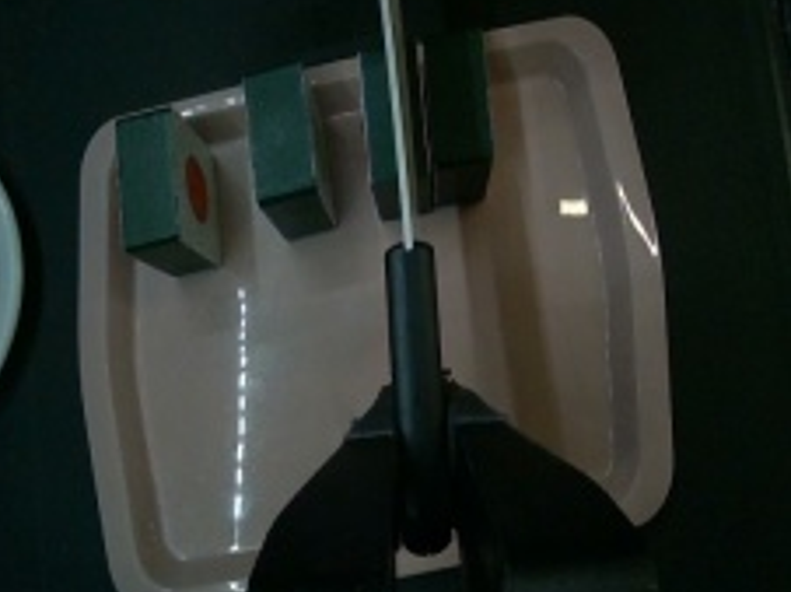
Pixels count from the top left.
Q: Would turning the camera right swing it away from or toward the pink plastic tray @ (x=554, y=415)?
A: Toward.
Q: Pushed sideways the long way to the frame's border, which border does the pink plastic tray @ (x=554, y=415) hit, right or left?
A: Left.
